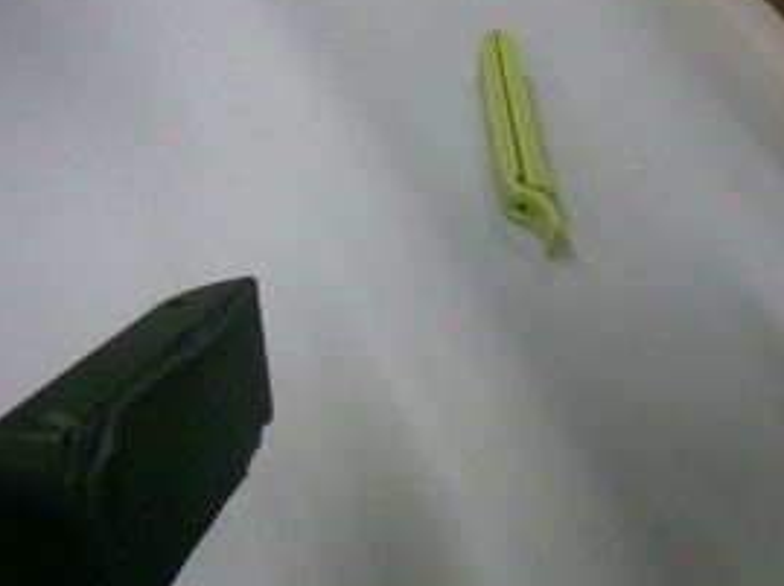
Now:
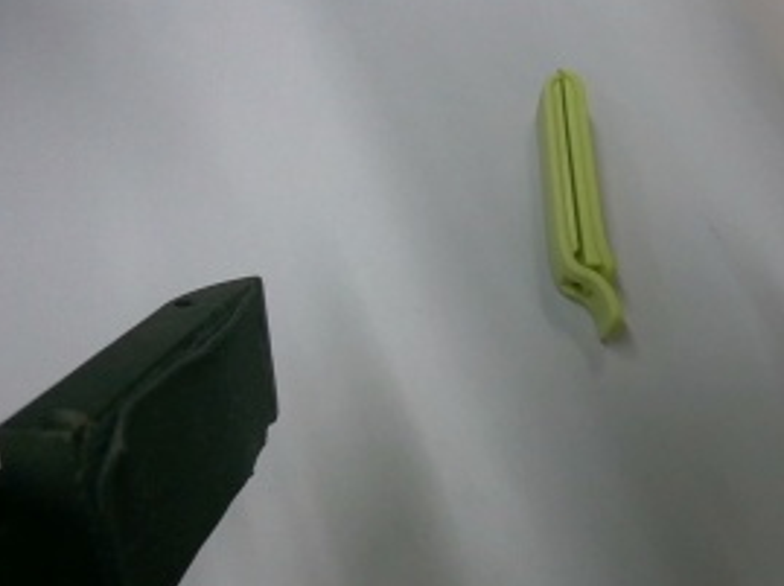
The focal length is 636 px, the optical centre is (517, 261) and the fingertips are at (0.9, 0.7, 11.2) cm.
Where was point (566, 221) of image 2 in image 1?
[507, 151]
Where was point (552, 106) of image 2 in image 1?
[489, 60]
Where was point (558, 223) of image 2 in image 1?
[500, 154]
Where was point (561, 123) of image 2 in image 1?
[497, 73]
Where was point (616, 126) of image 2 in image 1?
[550, 80]
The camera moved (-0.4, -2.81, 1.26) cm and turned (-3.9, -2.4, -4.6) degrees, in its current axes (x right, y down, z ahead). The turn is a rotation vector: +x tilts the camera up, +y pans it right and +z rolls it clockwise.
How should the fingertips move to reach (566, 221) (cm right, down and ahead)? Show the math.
Same point in image 1: (507, 151)
Lens distortion: small
With the camera's turn undone = (507, 151) rotated by (3.9, 2.4, 4.6) degrees = (544, 106)
Parallax in y = 106 - 221 = -115 px
Pixels from centre = 106 - 261 = -155 px
Depth = (focal length * move down - pixels from centre * move ahead) / parallax = (636 * (-2.81) - (-155) * 1.26) / (-115) = (-1787.16 - (-195.3)) / (-115) = -1591.86 / (-115) = 13.8 cm
Right of the camera = (x - centre x) * depth / focal length = (566 - 517) * 13.8 / 636 = 1.1 cm
Down from the camera = (y - centre y) * depth / focal length = (221 - 261) * 13.8 / 636 = -0.9 cm
From the fingertips = (right, down, depth) - fingertips = (1.1, -0.9, 13.8) - (0.9, 0.7, 11.2) = (0.2, -1.6, 2.6) cm
Between the fingers? no
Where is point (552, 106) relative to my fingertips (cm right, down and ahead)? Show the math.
Same point in image 1: (489, 60)
Lens distortion: small
With the camera's turn undone = (489, 60) rotated by (3.9, 2.4, 4.6) degrees = (534, 11)
Parallax in y = 11 - 106 = -95 px
Pixels from centre = 11 - 261 = -250 px
Depth = (focal length * move down - pixels from centre * move ahead) / parallax = (636 * (-2.81) - (-250) * 1.26) / (-95) = (-1787.16 - (-315)) / (-95) = -1472.16 / (-95) = 15.5 cm
Right of the camera = (x - centre x) * depth / focal length = (552 - 517) * 15.5 / 636 = 0.9 cm
Down from the camera = (y - centre y) * depth / focal length = (106 - 261) * 15.5 / 636 = -3.8 cm
From the fingertips = (right, down, depth) - fingertips = (0.9, -3.8, 15.5) - (0.9, 0.7, 11.2) = (0.0, -4.5, 4.3) cm
Between the fingers? no
